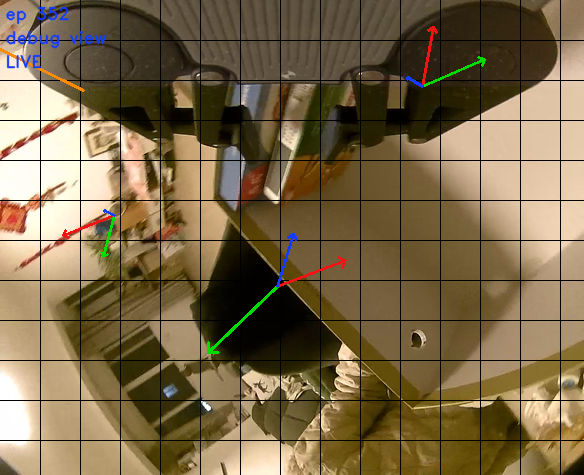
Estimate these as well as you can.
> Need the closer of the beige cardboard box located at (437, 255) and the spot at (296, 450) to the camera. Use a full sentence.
Of the spot at (296, 450) and the beige cardboard box located at (437, 255), the one nearer the lens is the beige cardboard box located at (437, 255).
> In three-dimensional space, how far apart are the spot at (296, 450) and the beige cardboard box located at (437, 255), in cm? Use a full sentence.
The estimated distance from the beige cardboard box located at (437, 255) to the spot at (296, 450) is 42 cm.
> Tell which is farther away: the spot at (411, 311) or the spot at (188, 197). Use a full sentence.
Of the pair the spot at (411, 311) and the spot at (188, 197), the one farther out is the spot at (188, 197).
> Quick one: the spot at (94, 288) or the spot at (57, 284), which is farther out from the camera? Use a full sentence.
Between the spot at (94, 288) and the spot at (57, 284), the one that lies farther from the camera is the spot at (94, 288).
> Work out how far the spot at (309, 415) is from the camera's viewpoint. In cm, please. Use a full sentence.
Measured from the camera, the spot at (309, 415) is 134 cm away.
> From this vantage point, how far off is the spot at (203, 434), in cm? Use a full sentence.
The photo places the spot at (203, 434) at a depth of 295 cm.
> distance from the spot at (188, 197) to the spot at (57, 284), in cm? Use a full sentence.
The segment joining the spot at (188, 197) and the spot at (57, 284) has a length of 229 cm.
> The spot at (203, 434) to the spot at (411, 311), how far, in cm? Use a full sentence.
The segment joining the spot at (203, 434) and the spot at (411, 311) has a length of 429 cm.
